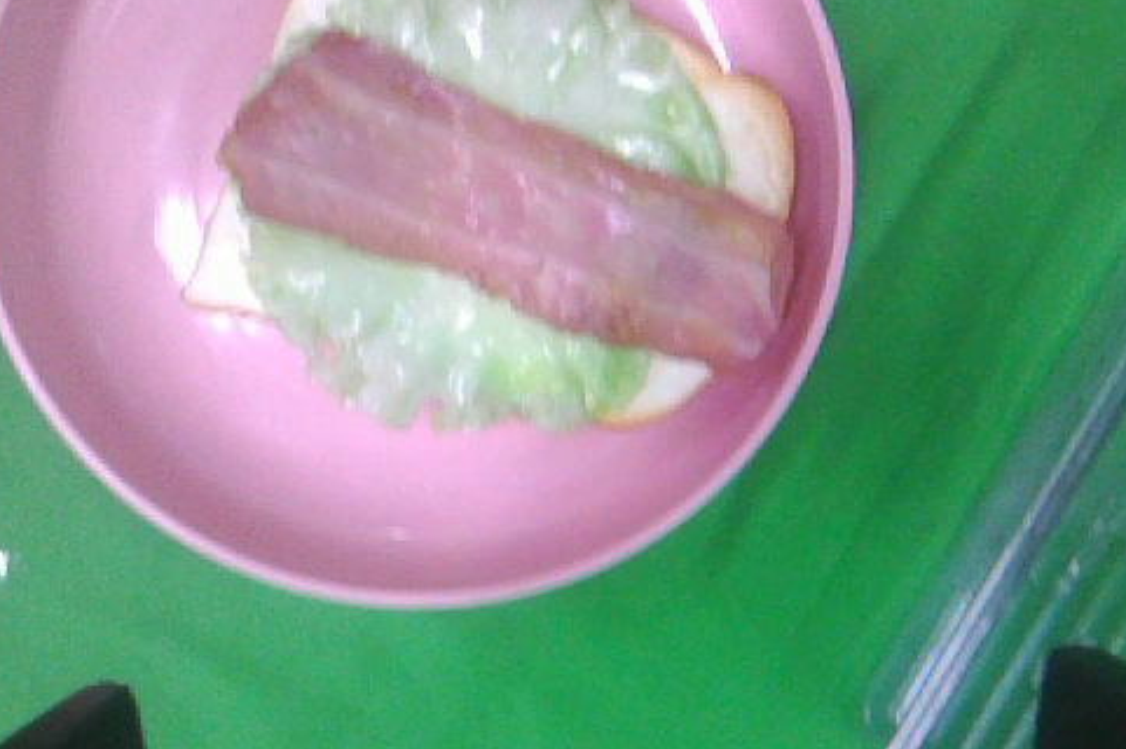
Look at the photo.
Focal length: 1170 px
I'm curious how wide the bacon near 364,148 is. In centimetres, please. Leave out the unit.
4.0
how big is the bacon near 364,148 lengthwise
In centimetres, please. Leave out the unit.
13.4
